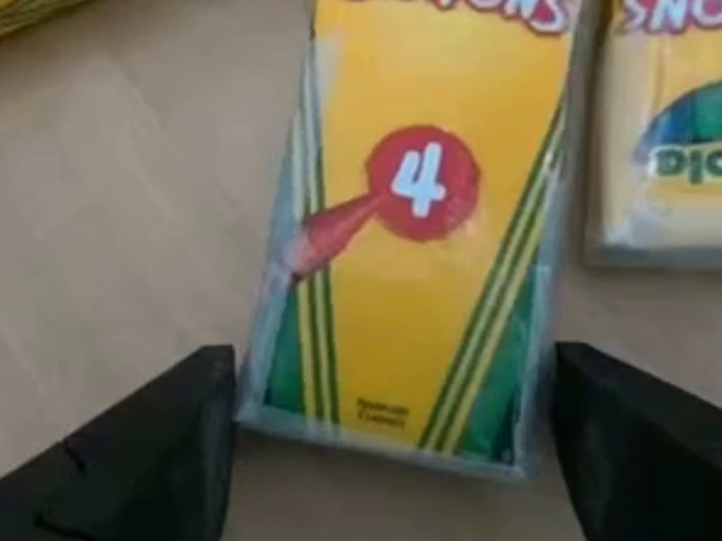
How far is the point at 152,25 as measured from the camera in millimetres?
119

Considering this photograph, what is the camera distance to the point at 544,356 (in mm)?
108

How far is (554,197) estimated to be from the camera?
0.098 metres

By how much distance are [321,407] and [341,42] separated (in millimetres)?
45

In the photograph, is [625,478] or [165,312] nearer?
[625,478]

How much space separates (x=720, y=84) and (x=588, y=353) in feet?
0.122

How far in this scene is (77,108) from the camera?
115 mm

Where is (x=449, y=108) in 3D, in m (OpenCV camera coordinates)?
(0.011, -0.020, 0.097)

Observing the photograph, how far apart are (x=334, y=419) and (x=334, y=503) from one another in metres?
0.015

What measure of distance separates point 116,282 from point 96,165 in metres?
0.018

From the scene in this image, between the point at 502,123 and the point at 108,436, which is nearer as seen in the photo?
the point at 108,436

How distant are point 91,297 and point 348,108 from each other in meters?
0.045

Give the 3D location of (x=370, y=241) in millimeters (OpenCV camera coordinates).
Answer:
(1, -4, 95)

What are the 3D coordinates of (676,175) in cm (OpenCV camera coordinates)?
(3.8, -1.2, 9.8)

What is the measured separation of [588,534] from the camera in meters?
0.097

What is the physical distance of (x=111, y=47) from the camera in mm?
118

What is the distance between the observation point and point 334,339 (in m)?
0.094

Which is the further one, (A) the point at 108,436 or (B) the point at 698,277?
(B) the point at 698,277

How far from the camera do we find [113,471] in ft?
0.225

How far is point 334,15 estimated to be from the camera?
9.9cm

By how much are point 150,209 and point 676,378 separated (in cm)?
7.5
